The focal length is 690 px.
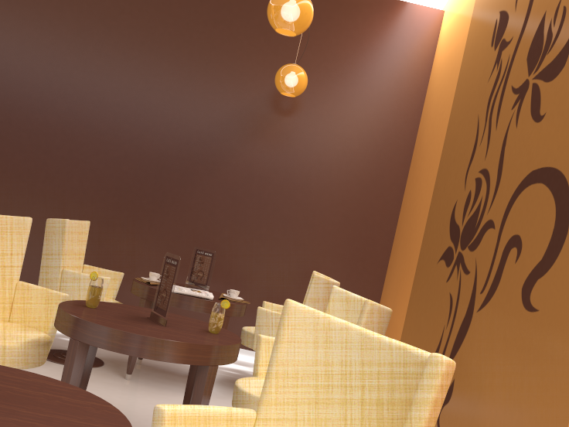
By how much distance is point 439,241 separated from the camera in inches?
180

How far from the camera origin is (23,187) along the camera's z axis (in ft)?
21.0

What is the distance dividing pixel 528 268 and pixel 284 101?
4.34 meters

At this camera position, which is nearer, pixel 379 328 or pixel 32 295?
pixel 379 328

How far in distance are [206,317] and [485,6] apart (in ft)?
12.3

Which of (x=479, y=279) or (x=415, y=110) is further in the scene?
(x=415, y=110)

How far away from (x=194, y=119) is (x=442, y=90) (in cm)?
238

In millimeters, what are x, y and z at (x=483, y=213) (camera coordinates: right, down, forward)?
(1061, -2, 3621)

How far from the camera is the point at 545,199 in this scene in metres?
2.73

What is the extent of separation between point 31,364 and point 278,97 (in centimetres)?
413

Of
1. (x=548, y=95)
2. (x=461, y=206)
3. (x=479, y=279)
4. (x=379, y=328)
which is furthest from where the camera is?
(x=461, y=206)

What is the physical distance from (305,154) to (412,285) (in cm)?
208

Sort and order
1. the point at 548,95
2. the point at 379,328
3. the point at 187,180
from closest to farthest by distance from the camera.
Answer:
the point at 548,95
the point at 379,328
the point at 187,180

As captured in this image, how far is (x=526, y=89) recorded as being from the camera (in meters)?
3.36

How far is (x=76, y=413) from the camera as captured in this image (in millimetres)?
1630

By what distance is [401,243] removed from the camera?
6.18 m

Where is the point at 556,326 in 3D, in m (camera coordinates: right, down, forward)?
(0.94, 0.39, 2.33)

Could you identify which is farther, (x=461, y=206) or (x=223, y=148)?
(x=223, y=148)

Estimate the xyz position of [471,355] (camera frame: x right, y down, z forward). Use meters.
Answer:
(0.90, 0.68, 3.25)

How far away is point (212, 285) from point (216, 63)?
2.16m

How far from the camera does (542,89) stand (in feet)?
10.2

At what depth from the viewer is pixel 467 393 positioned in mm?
3175

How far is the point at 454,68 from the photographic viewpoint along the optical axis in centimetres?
553
